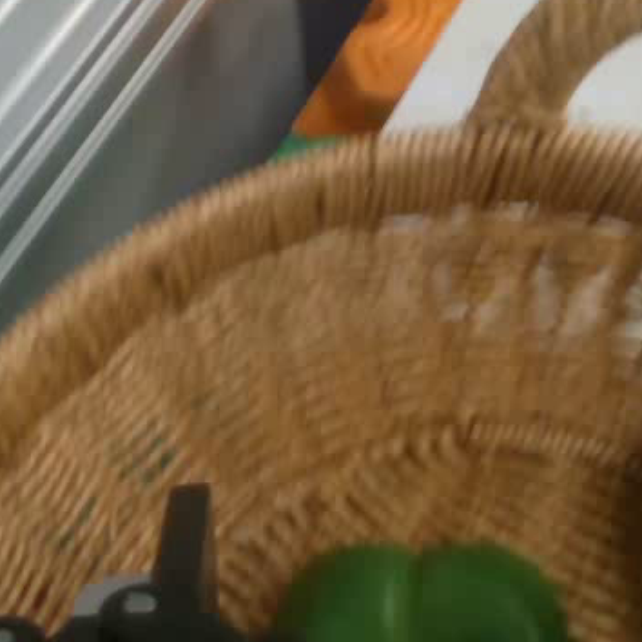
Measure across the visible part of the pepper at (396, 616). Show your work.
Actual size ~ 5.9 cm
Opposite edges: (272, 619), (564, 614)
Apparent size = sqrt((564 - 272)**2 + (619 - 614)**2) = 292 px
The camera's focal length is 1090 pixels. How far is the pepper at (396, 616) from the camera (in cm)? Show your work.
Distance from the camera = focal length * actual size / apparent size = 1090 * 5.9 / 292 = 22.0 cm
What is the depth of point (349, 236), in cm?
26.6
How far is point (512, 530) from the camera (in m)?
0.275
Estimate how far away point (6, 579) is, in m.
0.247
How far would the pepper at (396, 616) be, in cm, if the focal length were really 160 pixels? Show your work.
Distance from the camera = focal length * actual size / apparent size = 160 * 5.9 / 292 = 3.2 cm
